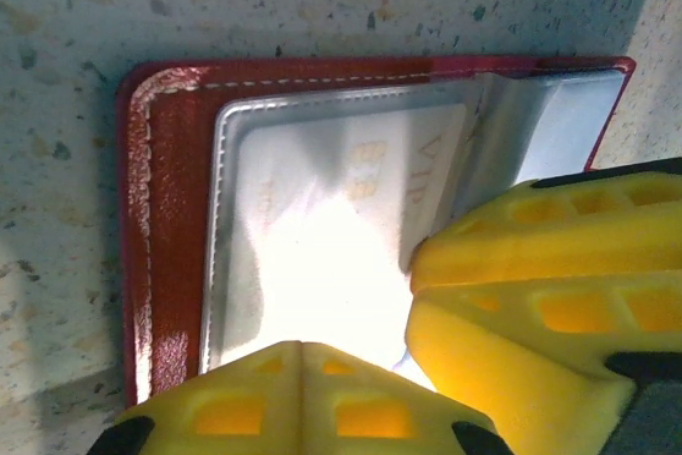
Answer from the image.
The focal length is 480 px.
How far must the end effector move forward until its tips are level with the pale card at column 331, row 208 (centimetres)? About 1.3 centimetres, forward only.
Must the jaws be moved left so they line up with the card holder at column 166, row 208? yes
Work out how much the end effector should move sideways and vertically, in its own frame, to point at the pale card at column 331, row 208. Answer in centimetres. The gripper should go 0.6 centimetres right and 2.9 centimetres up.
